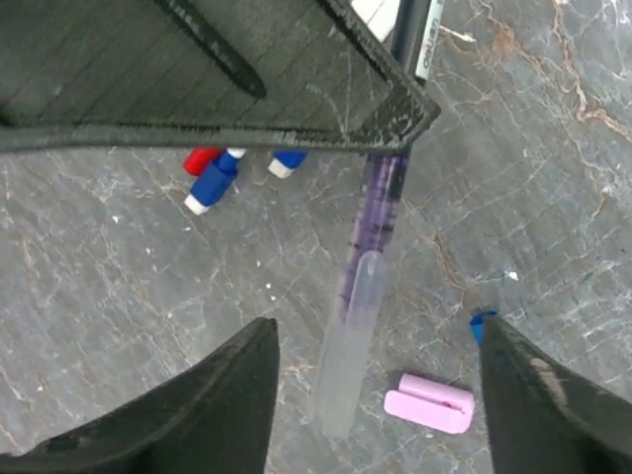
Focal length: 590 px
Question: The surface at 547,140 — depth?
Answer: Approx. 24.8 centimeters.

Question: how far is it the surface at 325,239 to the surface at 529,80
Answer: Approx. 12.6 centimeters.

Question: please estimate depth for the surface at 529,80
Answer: Approx. 24.4 centimeters.

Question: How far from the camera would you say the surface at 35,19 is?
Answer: Approx. 9.8 centimeters.

